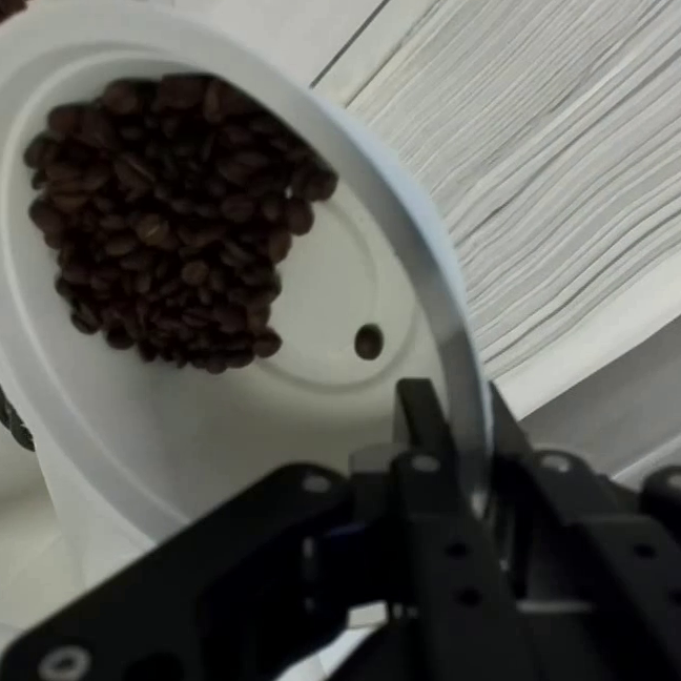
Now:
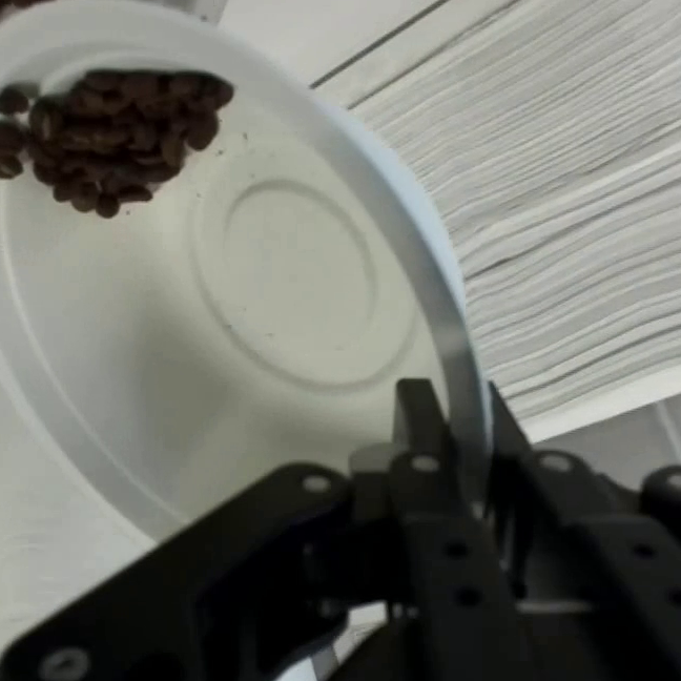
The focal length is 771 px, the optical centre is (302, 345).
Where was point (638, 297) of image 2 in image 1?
[622, 206]
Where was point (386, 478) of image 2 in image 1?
on the gripper
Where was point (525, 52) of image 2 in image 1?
[471, 26]
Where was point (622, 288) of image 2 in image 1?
[606, 202]
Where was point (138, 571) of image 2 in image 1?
on the gripper
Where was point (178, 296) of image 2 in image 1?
hidden
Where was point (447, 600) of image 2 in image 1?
on the gripper
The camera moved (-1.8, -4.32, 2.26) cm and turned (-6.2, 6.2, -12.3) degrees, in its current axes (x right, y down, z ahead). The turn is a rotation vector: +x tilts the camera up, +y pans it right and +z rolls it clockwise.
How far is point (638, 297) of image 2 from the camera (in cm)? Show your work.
Same point in image 1: (622, 206)
Lens distortion: small
Without the rotation = (622, 206) rotated by (6.2, -6.2, 12.3) degrees = (564, 188)
Shift in y = 188 − 297 = -109 px
Pixels from centre = 188 − 345 = -157 px
Depth = (focal length × move down − pixels from centre × move ahead) ÷ shift = (771 × (-4.32) − (-157) × 2.26) ÷ (-109) = (-3330.72 − (-354.82)) ÷ (-109) = -2975.9 ÷ (-109) = 27.3 cm
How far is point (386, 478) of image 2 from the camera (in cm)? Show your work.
Same point in image 1: it moves with the camera, so can't triangulate
Estimated depth ≈ 12.9 cm
